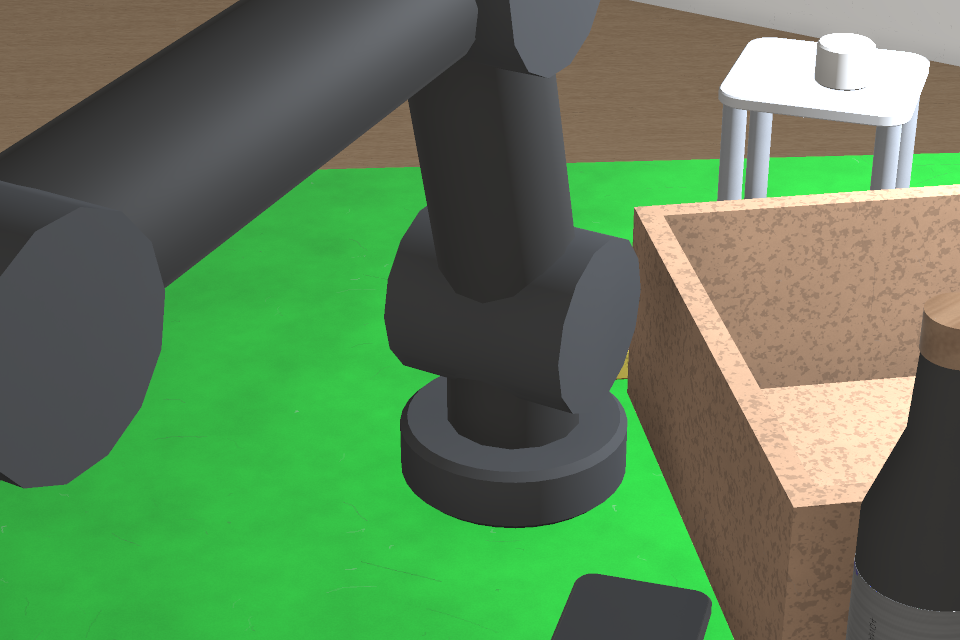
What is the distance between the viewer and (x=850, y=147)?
3.204 m

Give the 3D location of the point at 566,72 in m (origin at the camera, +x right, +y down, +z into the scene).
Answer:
(0.164, -0.469, 3.526)

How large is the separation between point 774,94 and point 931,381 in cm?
49.9

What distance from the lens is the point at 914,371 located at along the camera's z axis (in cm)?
110.1

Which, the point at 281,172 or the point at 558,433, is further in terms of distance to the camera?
the point at 558,433

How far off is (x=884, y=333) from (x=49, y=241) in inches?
24.78

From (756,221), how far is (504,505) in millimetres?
220

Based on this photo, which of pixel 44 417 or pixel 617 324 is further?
pixel 617 324

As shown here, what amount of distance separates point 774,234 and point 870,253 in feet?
0.196

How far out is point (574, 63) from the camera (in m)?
3.568

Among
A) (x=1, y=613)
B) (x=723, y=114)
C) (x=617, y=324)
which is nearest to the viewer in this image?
(x=1, y=613)

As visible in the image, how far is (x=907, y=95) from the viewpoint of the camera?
116.5 centimetres

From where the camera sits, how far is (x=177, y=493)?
1.003 m

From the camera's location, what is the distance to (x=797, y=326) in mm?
1074

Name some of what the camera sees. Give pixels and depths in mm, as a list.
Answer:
- cylinder (844, 61): 1162 mm

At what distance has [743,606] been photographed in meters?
0.868

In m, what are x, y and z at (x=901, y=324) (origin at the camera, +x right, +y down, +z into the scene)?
(0.245, 0.003, 1.084)

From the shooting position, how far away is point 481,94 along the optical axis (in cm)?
84.6
